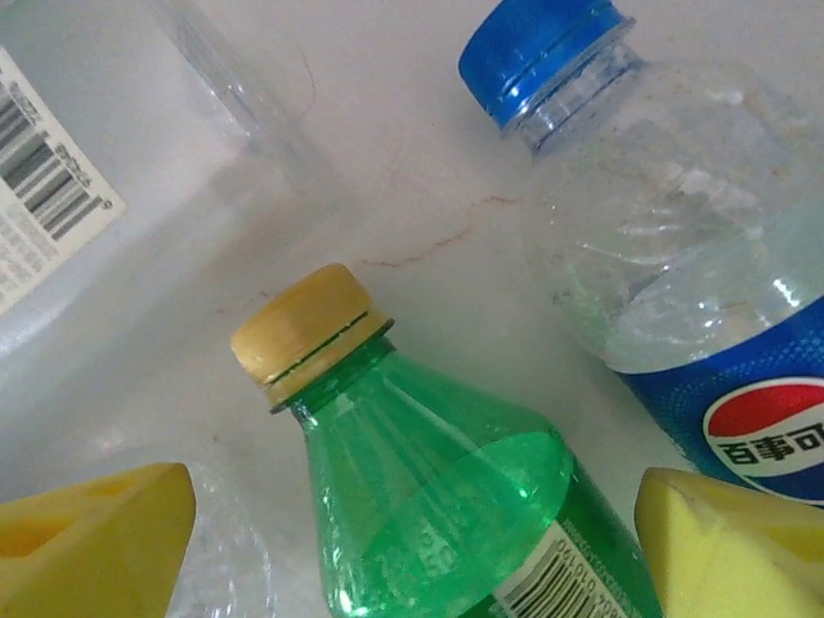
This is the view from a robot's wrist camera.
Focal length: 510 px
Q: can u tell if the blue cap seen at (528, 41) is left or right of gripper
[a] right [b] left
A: [a] right
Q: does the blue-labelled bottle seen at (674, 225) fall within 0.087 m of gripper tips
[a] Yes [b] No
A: [a] Yes
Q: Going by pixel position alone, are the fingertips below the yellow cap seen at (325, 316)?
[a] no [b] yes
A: [b] yes
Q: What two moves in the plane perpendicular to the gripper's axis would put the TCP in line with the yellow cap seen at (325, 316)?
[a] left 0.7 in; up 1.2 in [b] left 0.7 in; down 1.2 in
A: [a] left 0.7 in; up 1.2 in
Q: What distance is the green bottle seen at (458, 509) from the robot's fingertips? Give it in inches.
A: 0.4 in
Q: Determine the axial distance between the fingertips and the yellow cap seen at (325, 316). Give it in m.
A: 0.013 m
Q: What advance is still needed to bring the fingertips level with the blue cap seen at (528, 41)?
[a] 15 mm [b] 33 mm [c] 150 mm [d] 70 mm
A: [b] 33 mm
